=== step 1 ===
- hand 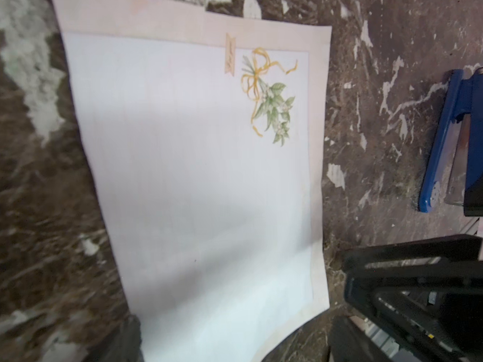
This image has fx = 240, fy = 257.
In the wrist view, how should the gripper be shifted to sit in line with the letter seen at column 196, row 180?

15 mm to the left, then 45 mm up

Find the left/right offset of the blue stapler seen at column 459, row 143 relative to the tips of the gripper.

248 mm to the right

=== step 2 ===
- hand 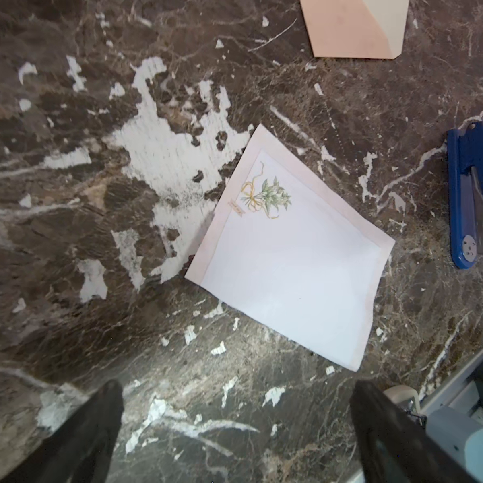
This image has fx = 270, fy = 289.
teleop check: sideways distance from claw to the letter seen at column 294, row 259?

49 mm to the right

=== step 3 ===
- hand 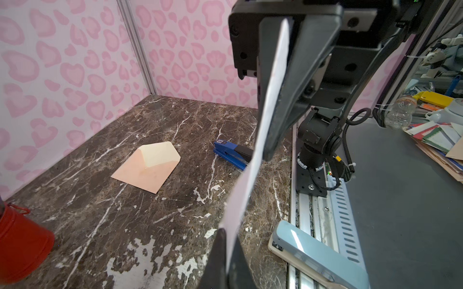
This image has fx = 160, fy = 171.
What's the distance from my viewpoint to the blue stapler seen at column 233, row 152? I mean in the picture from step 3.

461 mm

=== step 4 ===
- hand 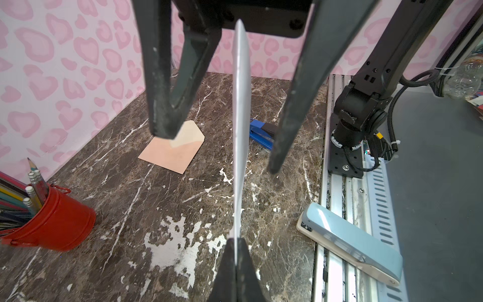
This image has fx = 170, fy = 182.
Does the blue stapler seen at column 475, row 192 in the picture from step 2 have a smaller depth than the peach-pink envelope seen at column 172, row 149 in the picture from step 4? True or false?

true

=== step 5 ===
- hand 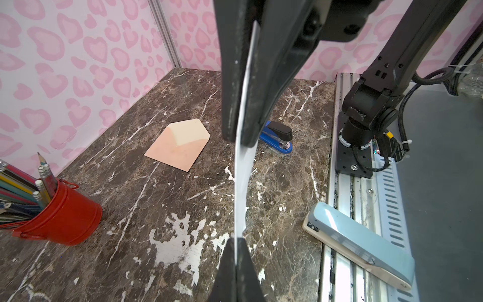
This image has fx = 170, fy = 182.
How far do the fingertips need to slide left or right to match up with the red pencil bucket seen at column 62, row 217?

322 mm to the left

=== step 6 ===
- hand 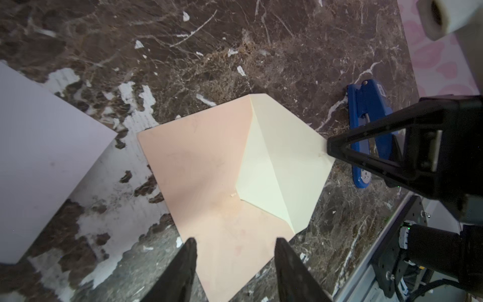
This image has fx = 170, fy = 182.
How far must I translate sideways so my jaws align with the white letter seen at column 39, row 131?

125 mm to the left

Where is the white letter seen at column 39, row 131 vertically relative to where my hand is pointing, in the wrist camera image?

49 mm up

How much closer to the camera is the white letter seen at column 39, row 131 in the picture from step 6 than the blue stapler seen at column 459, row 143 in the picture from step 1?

153 mm

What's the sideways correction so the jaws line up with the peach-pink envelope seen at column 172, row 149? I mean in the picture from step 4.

176 mm to the left

